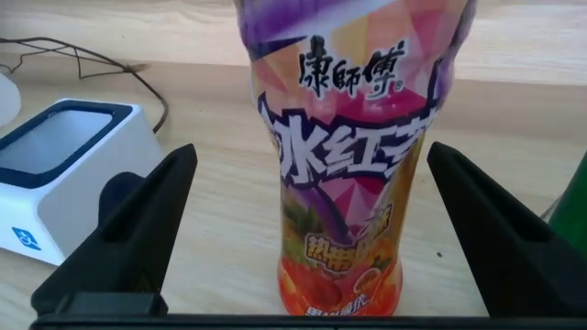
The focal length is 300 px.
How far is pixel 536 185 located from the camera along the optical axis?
22.7 centimetres

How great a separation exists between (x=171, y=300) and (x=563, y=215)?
19.8cm

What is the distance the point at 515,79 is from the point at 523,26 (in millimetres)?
59

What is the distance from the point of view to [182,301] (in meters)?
0.180

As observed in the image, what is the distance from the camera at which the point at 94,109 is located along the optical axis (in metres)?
0.240

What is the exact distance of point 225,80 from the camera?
449 mm

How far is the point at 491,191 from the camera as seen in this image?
9.3cm

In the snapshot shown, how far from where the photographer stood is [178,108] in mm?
390

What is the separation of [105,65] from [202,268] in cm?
54.0

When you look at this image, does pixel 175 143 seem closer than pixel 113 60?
Yes

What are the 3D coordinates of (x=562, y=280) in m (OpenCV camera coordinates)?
(0.058, 0.025, 0.065)

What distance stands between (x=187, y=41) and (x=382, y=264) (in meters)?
0.512

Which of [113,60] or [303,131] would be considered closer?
[303,131]

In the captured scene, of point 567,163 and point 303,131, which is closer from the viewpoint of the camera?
point 303,131

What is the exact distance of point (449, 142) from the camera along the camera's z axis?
0.899 feet

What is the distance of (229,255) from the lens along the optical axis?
0.203m

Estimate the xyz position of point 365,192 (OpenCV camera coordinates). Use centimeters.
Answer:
(2.1, 0.8, 8.8)

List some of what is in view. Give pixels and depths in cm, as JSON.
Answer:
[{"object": "orange bottle", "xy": [353, 183], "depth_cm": 8.6}]
